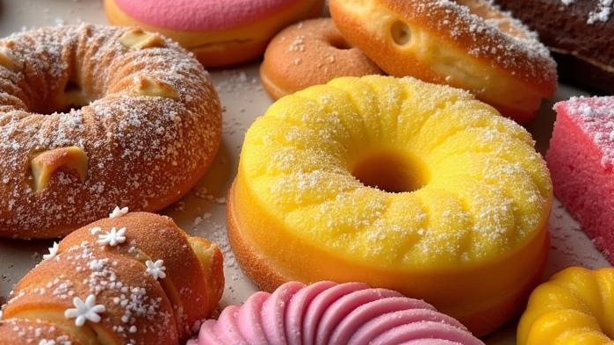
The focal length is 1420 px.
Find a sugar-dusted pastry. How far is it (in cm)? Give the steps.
Pixel: (395, 197)
Endpoints: (238, 164), (546, 226)
Apparent size = √((546 - 238)² + (226 - 164)²) = 314 px
Actual size ≈ 10.0 cm
Depth = focal length × actual size / apparent size = 1420 × 10.0 / 314 = 45.2 cm
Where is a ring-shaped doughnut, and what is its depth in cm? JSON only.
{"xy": [441, 33], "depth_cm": 49.9}
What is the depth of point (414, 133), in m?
0.473
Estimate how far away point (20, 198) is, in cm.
46.8
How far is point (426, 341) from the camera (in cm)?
40.8
